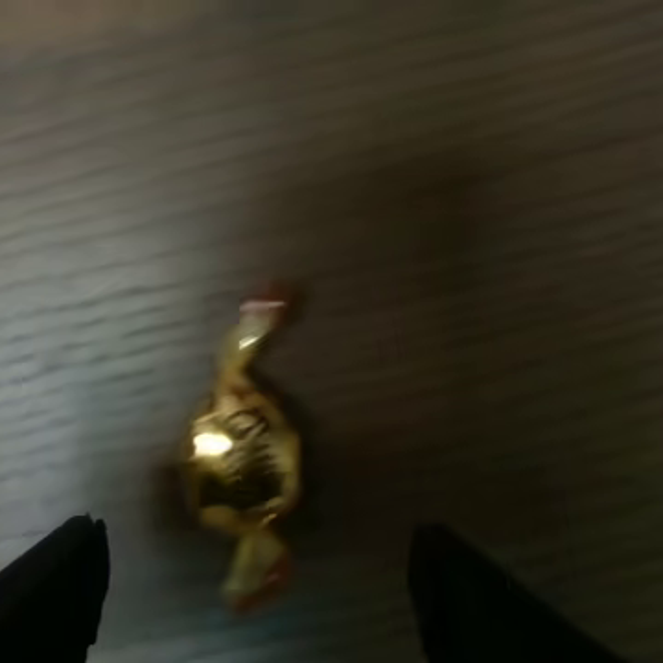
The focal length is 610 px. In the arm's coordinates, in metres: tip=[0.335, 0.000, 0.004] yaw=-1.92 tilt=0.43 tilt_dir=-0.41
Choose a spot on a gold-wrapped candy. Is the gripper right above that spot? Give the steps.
Gold-wrapped candy: at (242, 459)
Spot straight below the gripper: (266, 509)
Offset right in the picture ≈ -0.004 m
Offset up in the picture ≈ 0.009 m
Picture right, in the arm's axes = (cos(yaw), sin(yaw)) = (cos(-1.92), sin(-1.92)) = (-0.342, -0.940)
Picture up, in the arm's axes = (-sin(yaw), cos(yaw)) = (0.940, -0.342)
Move = offset right × picture right + offset up × picture up = -0.004 × (-0.342, -0.940) + 0.009 × (0.940, -0.342) = (0.010, 0.001) m
Target = tip + move = (0.335, 0.000) + (0.010, 0.001) = (0.345, 0.001) m
Distance to move = √(0.010² + 0.001²) = 0.010 m
Lined up (within 0.02 m)? 0.010 < 0.02, so yes
